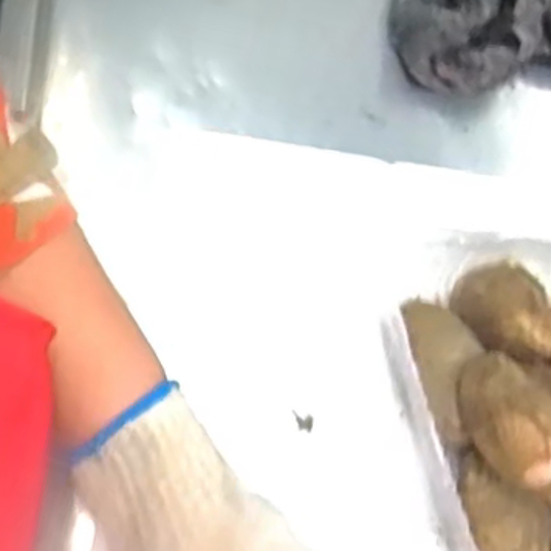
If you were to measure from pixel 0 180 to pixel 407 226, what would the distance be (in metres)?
0.211

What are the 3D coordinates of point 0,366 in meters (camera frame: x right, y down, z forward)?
(-0.074, 0.025, 0.250)

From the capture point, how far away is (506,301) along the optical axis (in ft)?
1.447

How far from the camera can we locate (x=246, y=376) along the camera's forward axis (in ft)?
1.507

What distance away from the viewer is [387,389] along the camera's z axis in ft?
1.507

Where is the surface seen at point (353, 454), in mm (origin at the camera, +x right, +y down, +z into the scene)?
(34, 80, 451)

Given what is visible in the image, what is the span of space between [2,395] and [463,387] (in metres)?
0.219

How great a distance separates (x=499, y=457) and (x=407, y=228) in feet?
0.381

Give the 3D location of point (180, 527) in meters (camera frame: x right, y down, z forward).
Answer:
(-0.032, 0.081, 0.317)

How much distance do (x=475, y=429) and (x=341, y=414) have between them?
0.070 metres

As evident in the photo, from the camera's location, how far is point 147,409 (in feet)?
1.063

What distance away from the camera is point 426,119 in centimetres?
54.0

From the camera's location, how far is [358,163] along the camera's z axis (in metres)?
0.468

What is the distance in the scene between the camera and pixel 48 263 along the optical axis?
13.06 inches

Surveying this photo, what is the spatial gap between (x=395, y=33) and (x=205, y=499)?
32.3 centimetres

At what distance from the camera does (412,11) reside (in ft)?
1.768

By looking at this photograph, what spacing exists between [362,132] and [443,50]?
0.204 feet

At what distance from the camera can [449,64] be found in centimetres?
52.3
